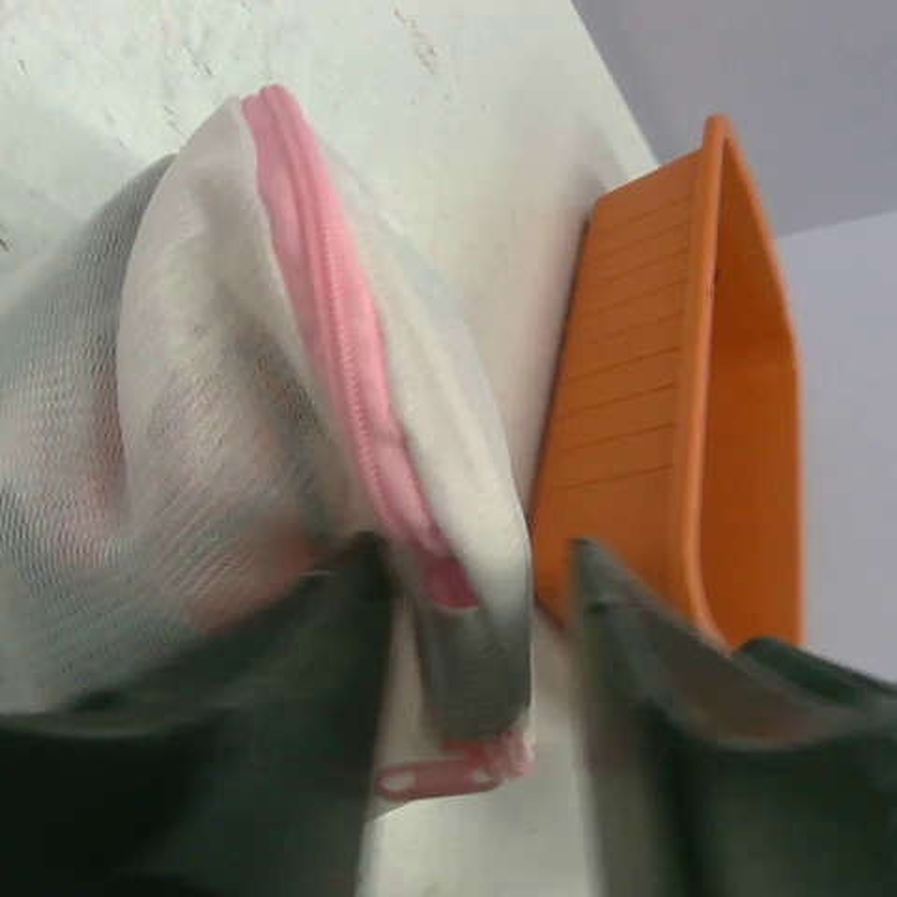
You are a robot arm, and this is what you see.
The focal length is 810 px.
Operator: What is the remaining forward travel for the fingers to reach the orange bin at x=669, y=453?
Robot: approx. 0.177 m
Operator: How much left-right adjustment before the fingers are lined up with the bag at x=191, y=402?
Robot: left: 0.042 m
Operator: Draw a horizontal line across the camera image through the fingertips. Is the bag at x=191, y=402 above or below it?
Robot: above
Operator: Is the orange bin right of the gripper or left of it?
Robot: right
